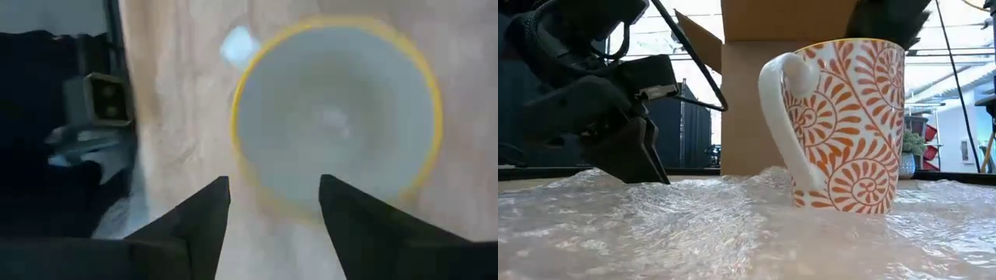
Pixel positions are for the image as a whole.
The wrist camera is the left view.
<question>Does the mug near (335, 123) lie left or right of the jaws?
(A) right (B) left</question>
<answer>A</answer>
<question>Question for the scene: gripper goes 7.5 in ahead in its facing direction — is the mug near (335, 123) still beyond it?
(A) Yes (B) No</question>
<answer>B</answer>
